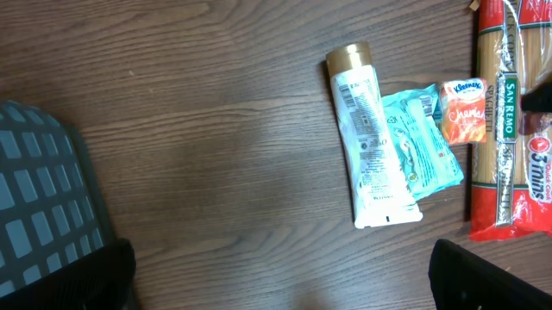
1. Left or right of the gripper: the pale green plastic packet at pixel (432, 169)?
right
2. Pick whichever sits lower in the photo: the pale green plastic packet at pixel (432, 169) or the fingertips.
the fingertips
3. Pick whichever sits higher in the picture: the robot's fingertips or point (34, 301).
the robot's fingertips
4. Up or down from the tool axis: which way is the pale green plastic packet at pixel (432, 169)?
down
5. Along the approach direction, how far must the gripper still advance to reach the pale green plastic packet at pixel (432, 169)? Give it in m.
0.208
